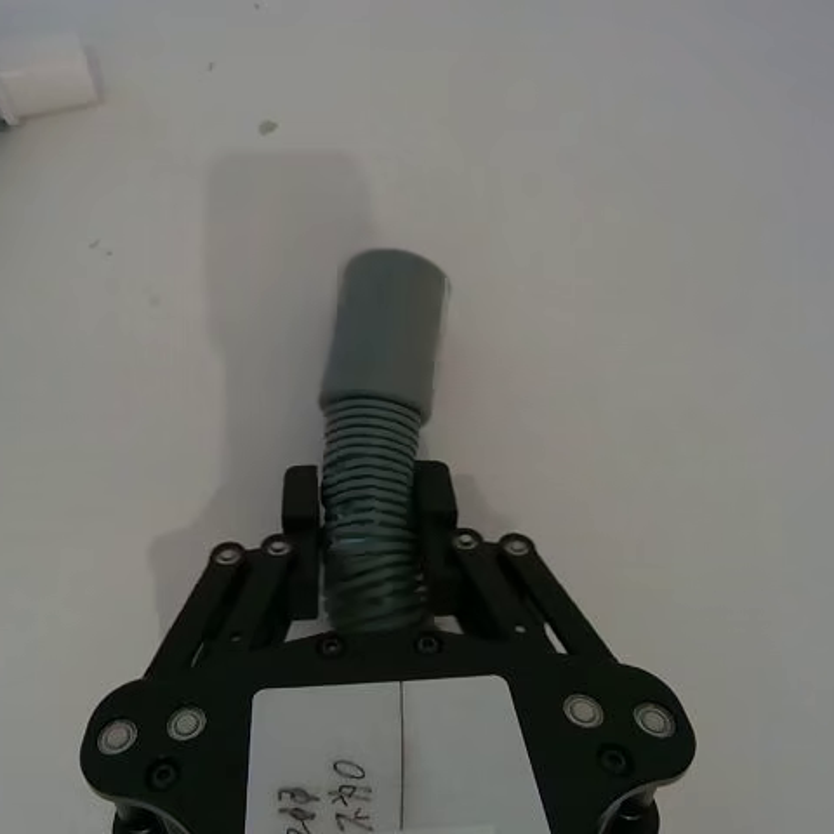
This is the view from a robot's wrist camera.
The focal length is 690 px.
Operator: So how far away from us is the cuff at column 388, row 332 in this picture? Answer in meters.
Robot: 0.163
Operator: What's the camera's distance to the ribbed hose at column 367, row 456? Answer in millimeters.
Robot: 158
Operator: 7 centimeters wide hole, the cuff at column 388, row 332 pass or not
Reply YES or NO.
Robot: YES.
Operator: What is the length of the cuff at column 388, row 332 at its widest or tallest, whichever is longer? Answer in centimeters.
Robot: 3.7
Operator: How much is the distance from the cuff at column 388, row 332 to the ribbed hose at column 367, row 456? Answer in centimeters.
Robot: 3.0
